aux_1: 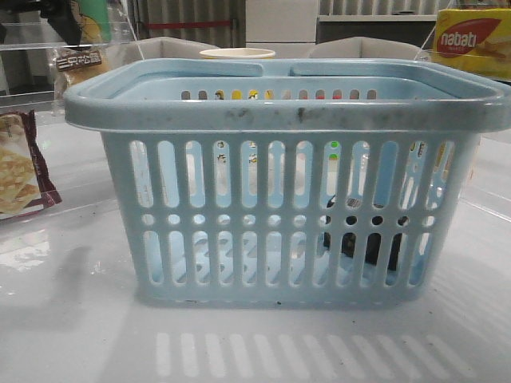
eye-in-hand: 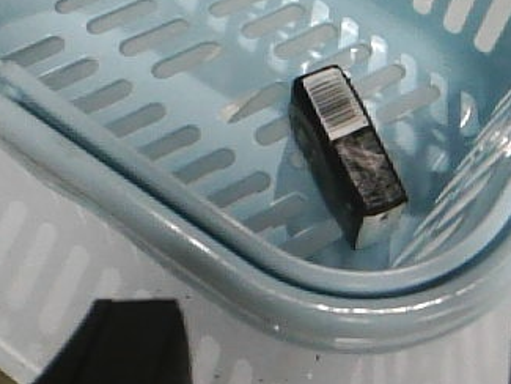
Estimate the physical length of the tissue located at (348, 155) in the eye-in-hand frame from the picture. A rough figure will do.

around 76 mm

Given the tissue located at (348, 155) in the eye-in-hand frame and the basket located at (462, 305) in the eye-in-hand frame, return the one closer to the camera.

the basket

